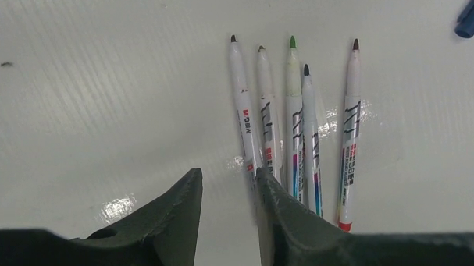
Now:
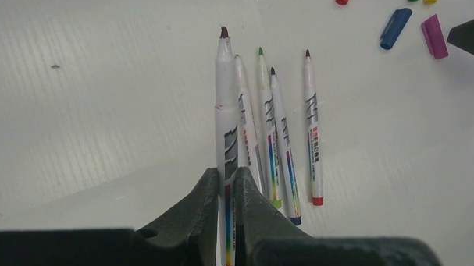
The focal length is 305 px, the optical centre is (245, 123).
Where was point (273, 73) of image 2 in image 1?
[307, 73]
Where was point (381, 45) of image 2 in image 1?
[457, 32]
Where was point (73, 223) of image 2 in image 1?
hidden
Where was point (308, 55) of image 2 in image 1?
[356, 48]
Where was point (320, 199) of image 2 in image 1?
[348, 225]
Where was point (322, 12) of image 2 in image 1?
out of view
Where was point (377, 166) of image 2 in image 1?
[422, 185]
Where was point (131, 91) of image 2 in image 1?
[114, 97]
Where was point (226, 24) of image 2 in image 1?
[245, 0]
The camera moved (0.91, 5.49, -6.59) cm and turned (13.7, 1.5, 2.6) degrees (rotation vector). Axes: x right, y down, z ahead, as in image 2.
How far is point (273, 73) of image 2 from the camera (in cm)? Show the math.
Match in image 1: (307, 73)
Lens distortion: small
With the camera's turn undone = (307, 73) rotated by (-13.7, -1.5, -2.6) degrees = (297, 144)
Parallax in y = 144 − 73 = 71 px
Pixels from centre = 144 − 123 = 21 px
Depth = (focal length × move down − pixels from centre × move ahead) ÷ parallax = (305 × 5.49 − 21 × (-6.59)) ÷ 71 = (1674.45 − (-138.39)) ÷ 71 = 1812.84 ÷ 71 = 25.5 cm
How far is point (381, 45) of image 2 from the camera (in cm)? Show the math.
Match in image 1: (457, 32)
Lens distortion: small
With the camera's turn undone = (457, 32) rotated by (-13.7, -1.5, -2.6) degrees = (434, 100)
Parallax in y = 100 − 45 = 55 px
Pixels from centre = 100 − 123 = -23 px
Depth = (focal length × move down − pixels from centre × move ahead) ÷ parallax = (305 × 5.49 − (-23) × (-6.59)) ÷ 55 = (1674.45 − 151.57) ÷ 55 = 1522.88 ÷ 55 = 27.7 cm
